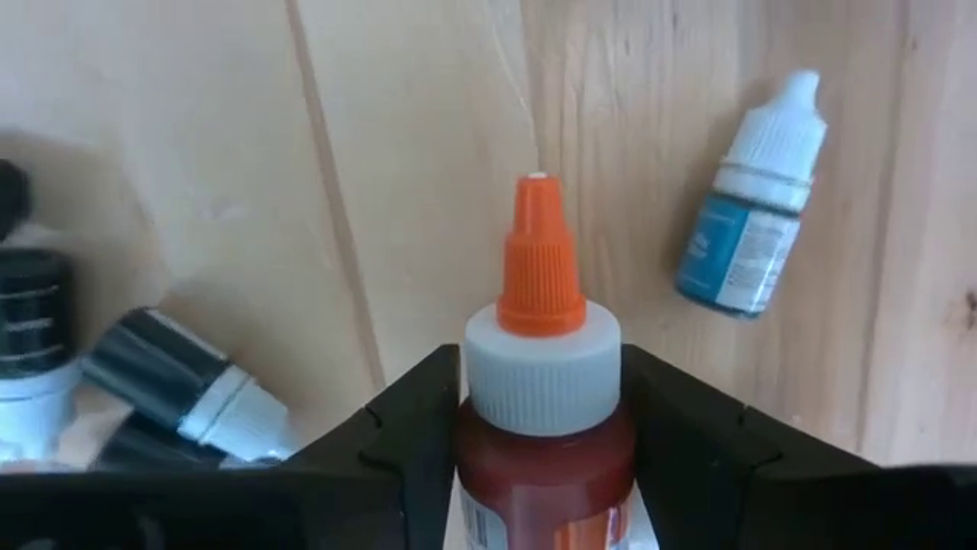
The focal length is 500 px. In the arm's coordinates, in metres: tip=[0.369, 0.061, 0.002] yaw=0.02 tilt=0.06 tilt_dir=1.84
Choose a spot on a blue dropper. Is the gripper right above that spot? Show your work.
Blue dropper: pixel (751, 229)
Where the gripper would land: (537, 363)
Offset right in the image ~ 0.041 m
Offset up in the image ~ 0.030 m
Image right, in the arm's axes = (cos(yaw), sin(yaw)) = (cos(0.02), sin(0.02)) = (1.000, 0.020)
Image up, in the arm's axes = (-sin(yaw), cos(yaw)) = (-0.020, 1.000)
Move = offset right * image right + offset up * image up = 0.041 * (1.000, 0.020) + 0.030 * (-0.020, 1.000) = (0.040, 0.031) m
New position = tip + move = (0.369, 0.061) + (0.040, 0.031) = (0.409, 0.092) m
Length of the move = sqrt(0.040**2 + 0.031**2) = 0.051 m
Lined up (within 0.02 m)? 0.051 >= 0.02, so no
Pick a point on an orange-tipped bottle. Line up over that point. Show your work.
Orange-tipped bottle: pixel (544, 413)
Where the gripper would land: (537, 363)
Offset right in the image ~ -0.001 m
Offset up in the image ~ 0.006 m (as if seen from straight overhead; perspective puts the point's pixel below the landing spot)
Image right, in the arm's axes = (cos(yaw), sin(yaw)) = (cos(0.02), sin(0.02)) = (1.000, 0.020)
Image up, in the arm's axes = (-sin(yaw), cos(yaw)) = (-0.020, 1.000)
Move = offset right * image right + offset up * image up = -0.001 * (1.000, 0.020) + 0.006 * (-0.020, 1.000) = (-0.001, 0.006) m
New position = tip + move = (0.369, 0.061) + (-0.001, 0.006) = (0.368, 0.067) m
Length of the move = sqrt((-0.001)**2 + 0.006**2) = 0.006 m
Lined up before moving (within 0.02 m)? 0.006 < 0.02, so yes
